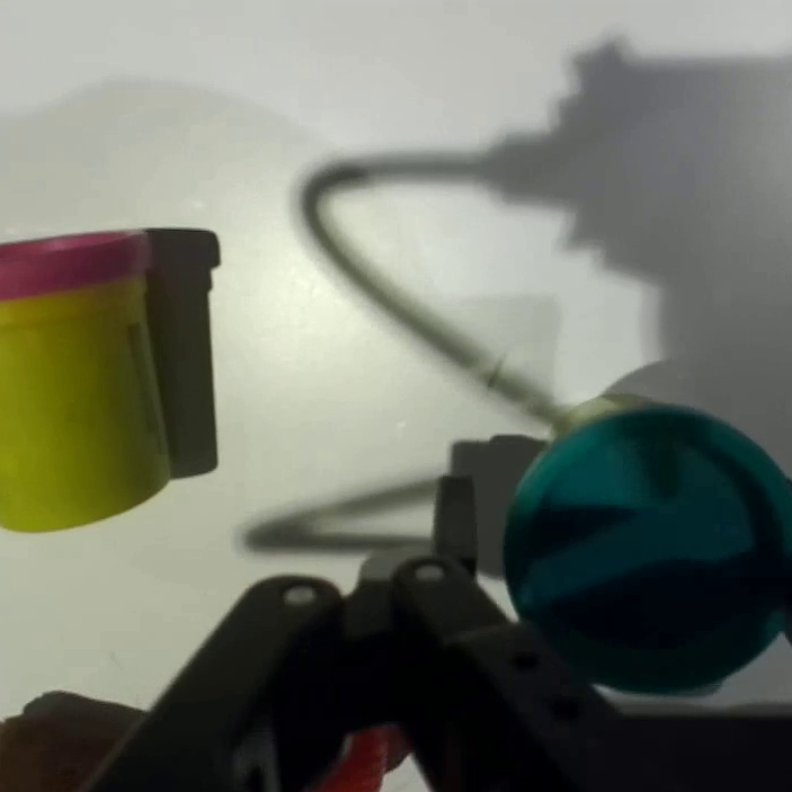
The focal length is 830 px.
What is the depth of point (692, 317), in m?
0.185
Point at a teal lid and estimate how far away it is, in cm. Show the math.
Location: (641, 486)
Edges: (551, 444), (760, 653)
Span in pixels = sqrt((760 - 551)^2 + (653 - 444)^2) = 296 px
True span ≈ 5.2 cm
Depth = focal length * true span / span in pixels = 830 * 5.2 / 296 = 14.6 cm
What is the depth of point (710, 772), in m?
0.087
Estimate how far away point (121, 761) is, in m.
0.086
